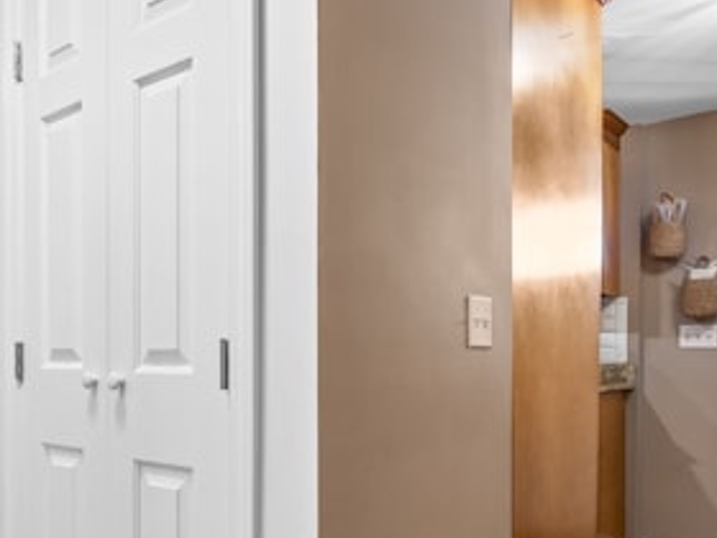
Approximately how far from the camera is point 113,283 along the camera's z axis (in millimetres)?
1564

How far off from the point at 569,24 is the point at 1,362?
189cm

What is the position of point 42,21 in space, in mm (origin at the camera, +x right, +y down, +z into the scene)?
(-794, -610, 1841)

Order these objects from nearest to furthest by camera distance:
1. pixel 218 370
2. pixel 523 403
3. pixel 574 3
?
pixel 218 370 < pixel 523 403 < pixel 574 3

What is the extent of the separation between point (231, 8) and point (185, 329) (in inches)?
23.4

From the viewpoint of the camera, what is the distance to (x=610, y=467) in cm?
381

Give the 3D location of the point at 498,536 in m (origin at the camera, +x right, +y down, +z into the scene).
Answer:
(0.33, 0.65, 1.79)

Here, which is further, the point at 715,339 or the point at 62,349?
the point at 715,339

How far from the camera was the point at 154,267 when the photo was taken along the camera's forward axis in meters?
1.49

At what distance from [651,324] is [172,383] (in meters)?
3.29

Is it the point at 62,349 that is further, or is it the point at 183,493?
the point at 62,349

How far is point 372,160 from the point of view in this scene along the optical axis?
1.40 metres

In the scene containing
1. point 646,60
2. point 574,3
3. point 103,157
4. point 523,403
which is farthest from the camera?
point 646,60

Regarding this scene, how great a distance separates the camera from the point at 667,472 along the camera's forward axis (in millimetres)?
4007

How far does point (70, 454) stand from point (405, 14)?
119cm

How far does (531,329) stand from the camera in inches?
80.9

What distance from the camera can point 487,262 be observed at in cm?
180

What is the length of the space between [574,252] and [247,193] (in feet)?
4.43

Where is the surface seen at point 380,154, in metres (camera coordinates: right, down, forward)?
(0.03, -0.20, 1.42)

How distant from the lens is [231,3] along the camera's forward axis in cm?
140

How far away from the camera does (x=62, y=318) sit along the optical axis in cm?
168

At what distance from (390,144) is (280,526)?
73 cm

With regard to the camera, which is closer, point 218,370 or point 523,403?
point 218,370
